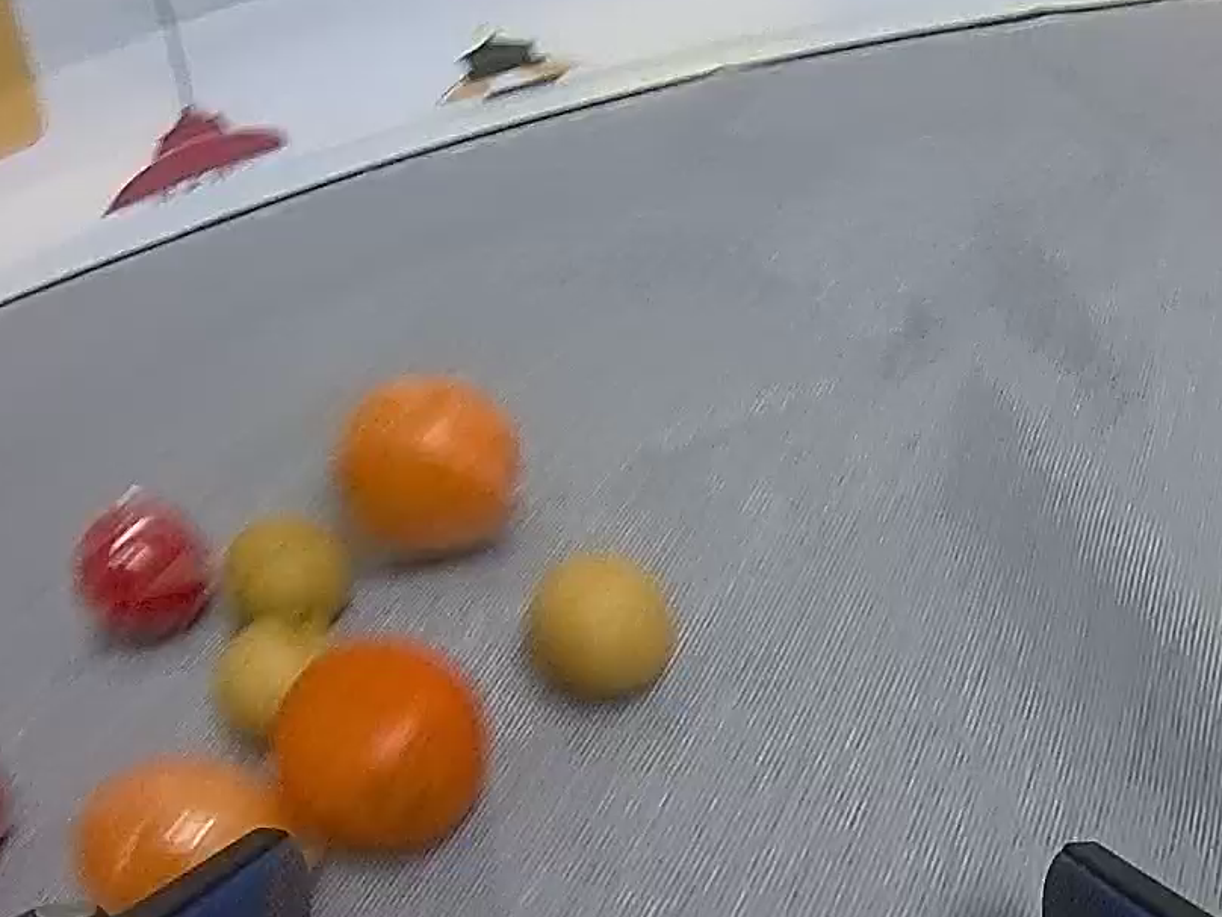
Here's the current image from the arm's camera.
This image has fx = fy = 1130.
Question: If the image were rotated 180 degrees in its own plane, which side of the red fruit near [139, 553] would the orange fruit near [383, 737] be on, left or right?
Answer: left

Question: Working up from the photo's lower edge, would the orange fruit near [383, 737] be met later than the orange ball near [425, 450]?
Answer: no

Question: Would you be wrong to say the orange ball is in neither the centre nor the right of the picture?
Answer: no

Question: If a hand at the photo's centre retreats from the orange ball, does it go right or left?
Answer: right

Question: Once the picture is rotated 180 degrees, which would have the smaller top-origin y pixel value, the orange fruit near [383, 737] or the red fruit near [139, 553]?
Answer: the orange fruit

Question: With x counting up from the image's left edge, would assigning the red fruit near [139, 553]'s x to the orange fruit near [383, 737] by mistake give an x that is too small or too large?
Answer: too small

